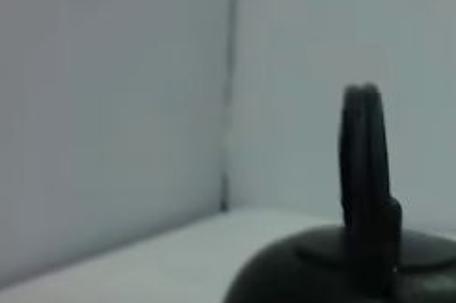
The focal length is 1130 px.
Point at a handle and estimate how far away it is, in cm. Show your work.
Pixel: (371, 210)
Edges: (360, 87), (379, 296)
Apparent size = sqrt((379 - 360)**2 + (296 - 87)**2) = 210 px
Physical size ~ 8.2 cm
Distance from the camera = focal length * physical size / apparent size = 1130 * 8.2 / 210 = 44.1 cm
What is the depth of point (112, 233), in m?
0.808
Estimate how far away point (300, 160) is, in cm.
93.5
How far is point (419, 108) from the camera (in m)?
0.890
